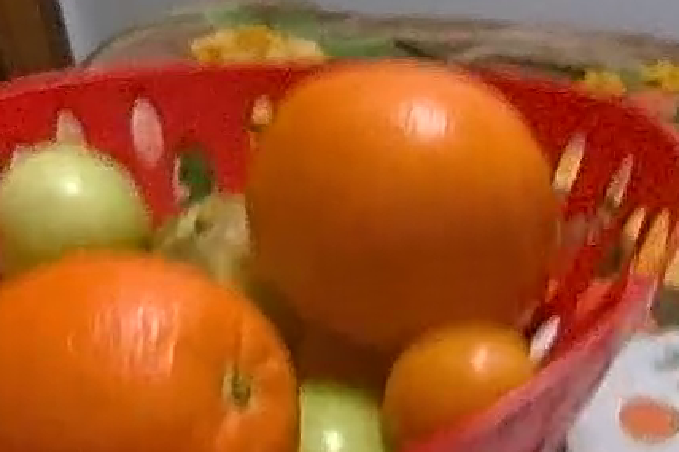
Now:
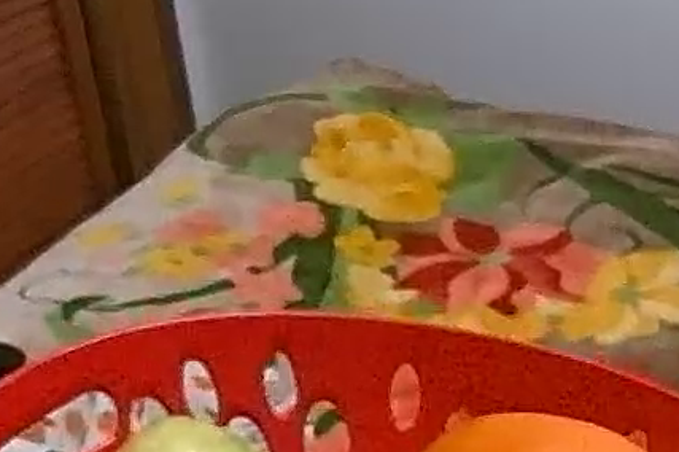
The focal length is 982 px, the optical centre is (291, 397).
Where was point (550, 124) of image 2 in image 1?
[420, 26]
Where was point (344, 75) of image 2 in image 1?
out of view
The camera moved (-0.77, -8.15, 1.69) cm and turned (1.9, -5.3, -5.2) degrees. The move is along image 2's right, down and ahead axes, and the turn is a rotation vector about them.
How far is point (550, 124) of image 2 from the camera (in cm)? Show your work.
Same point in image 1: (420, 26)
Lens distortion: too large to triangulate
Depth ≈ 129.9 cm
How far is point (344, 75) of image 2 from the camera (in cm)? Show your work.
Same point in image 1: out of view, so can't triangulate
Depth ≈ 139.9 cm
